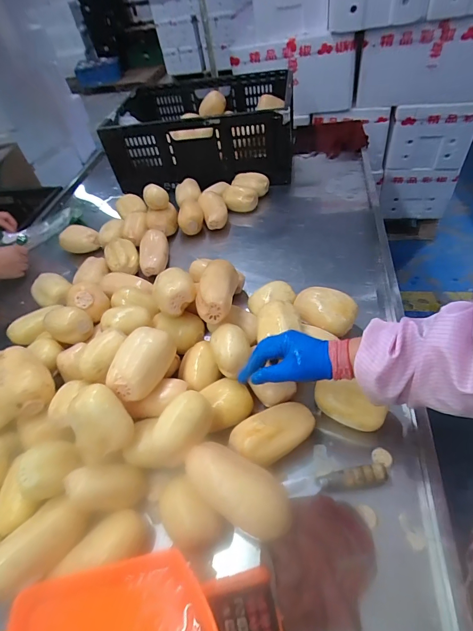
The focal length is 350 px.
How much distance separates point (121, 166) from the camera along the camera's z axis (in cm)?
110.6

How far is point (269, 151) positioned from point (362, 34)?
0.588 metres

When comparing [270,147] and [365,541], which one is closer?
[365,541]

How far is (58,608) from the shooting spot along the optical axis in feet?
1.255

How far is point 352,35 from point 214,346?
4.102ft

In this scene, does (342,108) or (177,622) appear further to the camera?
(342,108)

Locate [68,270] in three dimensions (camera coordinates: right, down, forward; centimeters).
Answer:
(-51.4, -13.6, 106.4)

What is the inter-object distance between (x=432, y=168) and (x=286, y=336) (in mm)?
1490

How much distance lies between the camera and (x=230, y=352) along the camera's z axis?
22.59 inches

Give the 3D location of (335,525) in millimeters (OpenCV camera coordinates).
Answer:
(137, 290, 480)

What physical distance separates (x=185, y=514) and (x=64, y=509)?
6.62 inches

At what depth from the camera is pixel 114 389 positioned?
0.536 metres

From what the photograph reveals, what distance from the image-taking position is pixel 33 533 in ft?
1.480

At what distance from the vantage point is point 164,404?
0.560 m

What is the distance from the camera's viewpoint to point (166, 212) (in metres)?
0.962

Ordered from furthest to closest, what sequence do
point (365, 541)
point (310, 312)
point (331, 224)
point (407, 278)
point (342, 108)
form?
1. point (407, 278)
2. point (342, 108)
3. point (331, 224)
4. point (310, 312)
5. point (365, 541)

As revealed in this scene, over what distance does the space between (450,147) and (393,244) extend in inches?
21.77

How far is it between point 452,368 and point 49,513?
53.9 cm

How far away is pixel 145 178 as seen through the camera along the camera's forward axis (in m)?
1.130

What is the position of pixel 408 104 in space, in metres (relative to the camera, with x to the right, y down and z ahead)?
(0.673, -0.826, 1.362)

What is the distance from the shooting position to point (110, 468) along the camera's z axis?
0.517 metres

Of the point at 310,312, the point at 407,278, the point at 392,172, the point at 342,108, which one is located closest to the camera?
the point at 310,312

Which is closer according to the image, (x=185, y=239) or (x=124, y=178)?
(x=185, y=239)
